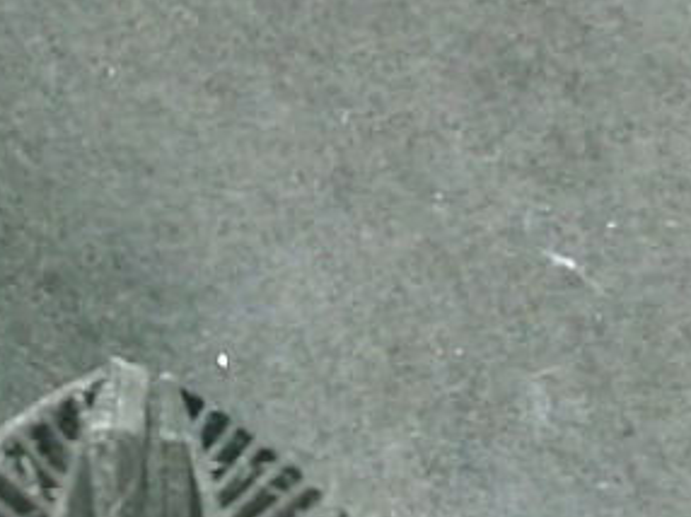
Prompt: How far does pixel column 151, row 286 lie from the point of view of this shot (inches)? Tell me briefly.
Response: That's 5.6 inches.

Prompt: Please report the distance between the lens and pixel column 564, row 385. I need it in inches. Tell me briefly.
Response: I'd say 5.8 inches.

Prompt: Distance of pixel column 337, row 295 from the lens (inches)? Tell me briefly.
Response: Roughly 5.7 inches from the viewpoint.

Prompt: What's the z-distance of pixel column 571, row 281 from the camera (inches)? Tell me briefly.
Response: Maybe 5.9 inches.

Prompt: Between pixel column 564, row 385 and pixel column 568, row 332, what's the distance (inches)? Tell me briefly.
Response: About 0.3 inches, straight-line.

Prompt: What's the depth to pixel column 568, row 332 (inches)? Tell me briefly.
Response: Depth: 5.8 inches.

